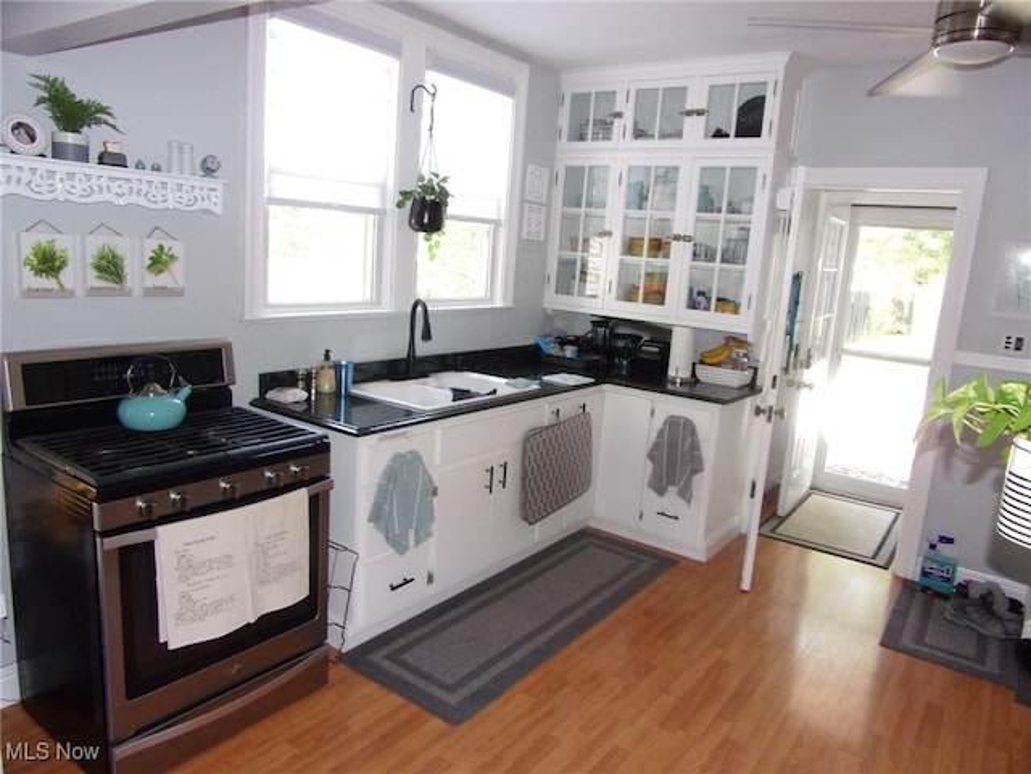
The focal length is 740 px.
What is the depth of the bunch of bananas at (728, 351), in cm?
416.4
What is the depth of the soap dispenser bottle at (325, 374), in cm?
310.0
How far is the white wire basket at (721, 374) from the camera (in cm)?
405.5
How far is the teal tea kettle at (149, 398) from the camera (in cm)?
233.4
